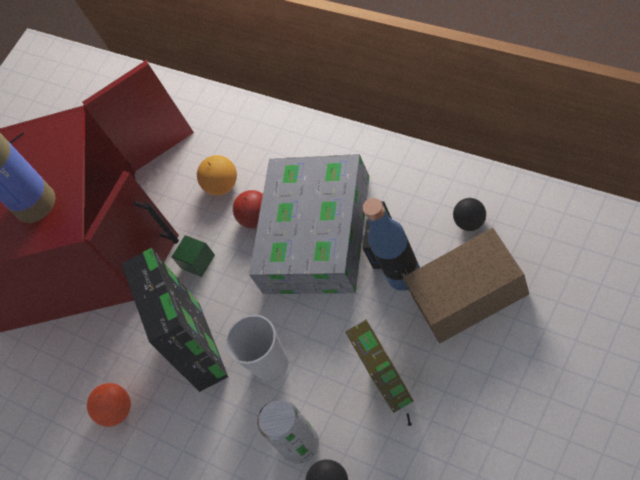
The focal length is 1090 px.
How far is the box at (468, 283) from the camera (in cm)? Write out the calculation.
Physical size ≈ 16.8 cm
Edges: (420, 310), (513, 259)
Size in the image = √((513 - 420)² + (310 - 259)²) = 106 px
Distance from the camera = focal length × physical size / size in the image = 1090 × 16.8 / 106 = 172.8 cm
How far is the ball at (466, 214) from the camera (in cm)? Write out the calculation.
Physical size ≈ 5.5 cm
Edges: (453, 214), (486, 214)
Size in the image = 486 - 453 = 33 px
Distance from the camera = focal length × physical size / size in the image = 1090 × 5.5 / 33 = 181.7 cm
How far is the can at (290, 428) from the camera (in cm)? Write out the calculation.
Physical size ≈ 6.5 cm
Edges: (272, 445), (304, 417)
Size in the image = √((304 - 272)² + (445 - 417)²) = 43 px
Distance from the camera = focal length × physical size / size in the image = 1090 × 6.5 / 43 = 164.8 cm
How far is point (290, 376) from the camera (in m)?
1.82
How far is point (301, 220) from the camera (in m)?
1.88
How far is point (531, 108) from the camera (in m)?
2.00
